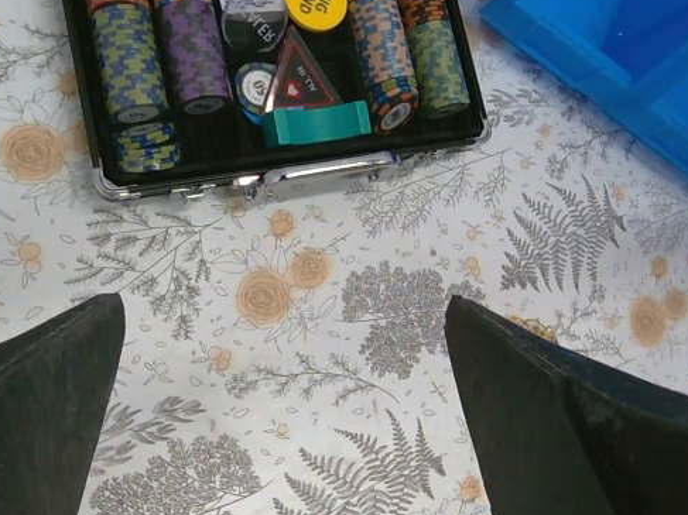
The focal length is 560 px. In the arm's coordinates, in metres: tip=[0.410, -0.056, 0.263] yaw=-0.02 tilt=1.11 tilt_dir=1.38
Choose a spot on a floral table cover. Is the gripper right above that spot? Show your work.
Floral table cover: pixel (283, 436)
Spot straight below the gripper: (172, 337)
Gap right in the picture ~ 0.079 m
Gap up in the picture ~ -0.066 m
Picture right, in the arm's axes = (cos(yaw), sin(yaw)) = (cos(-0.02), sin(-0.02)) = (1.000, -0.020)
Picture up, in the arm's axes = (-sin(yaw), cos(yaw)) = (0.020, 1.000)
Move = gap right * picture right + gap up * picture up = 0.079 * (1.000, -0.020) + (-0.066) * (0.020, 1.000) = (0.078, -0.068) m
New position = tip + move = (0.410, -0.056) + (0.078, -0.068) = (0.488, -0.124) m
Length of the move = sqrt(0.078**2 + (-0.068)**2) = 0.103 m
Lined up (within 0.02 m)? 0.103 >= 0.02, so no
